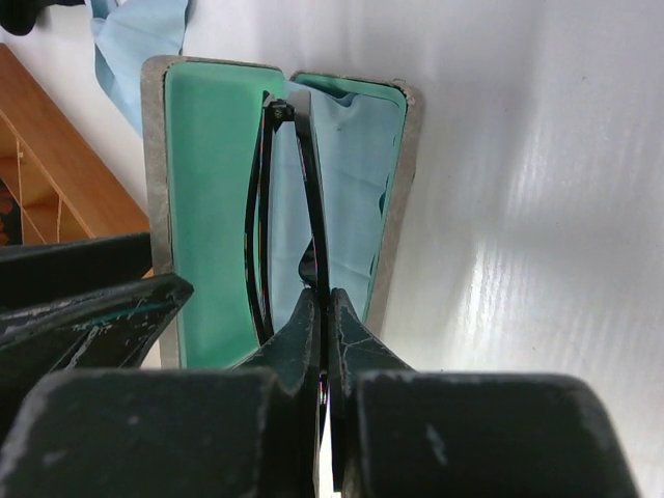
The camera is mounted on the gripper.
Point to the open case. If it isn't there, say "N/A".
(156, 209)
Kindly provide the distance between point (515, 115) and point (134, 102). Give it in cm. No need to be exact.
28 cm
